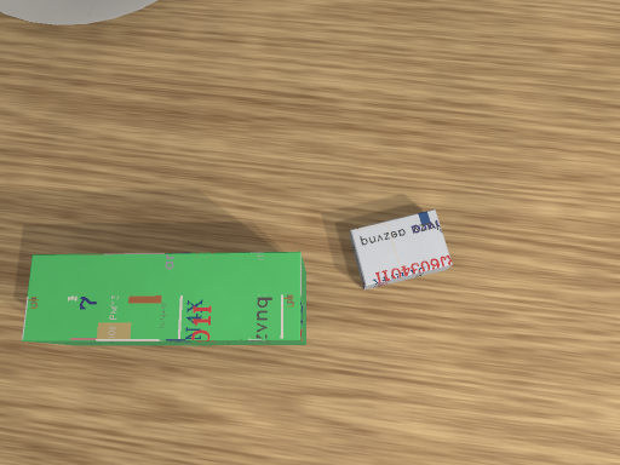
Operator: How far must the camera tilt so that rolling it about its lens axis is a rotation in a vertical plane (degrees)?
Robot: ~76 deg.
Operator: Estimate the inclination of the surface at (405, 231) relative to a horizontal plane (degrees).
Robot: ~0 deg.
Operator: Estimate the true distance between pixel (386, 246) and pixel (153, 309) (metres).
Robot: ~0.148 m.
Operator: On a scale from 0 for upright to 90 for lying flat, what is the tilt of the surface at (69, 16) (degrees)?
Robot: ~75 deg.
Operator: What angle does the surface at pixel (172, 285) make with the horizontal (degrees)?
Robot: ~0 deg.
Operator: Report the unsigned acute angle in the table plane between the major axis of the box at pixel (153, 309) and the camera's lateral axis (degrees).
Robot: ~0 deg.
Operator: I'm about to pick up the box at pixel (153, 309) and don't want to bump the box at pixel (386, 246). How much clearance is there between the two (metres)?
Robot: ~0.034 m.
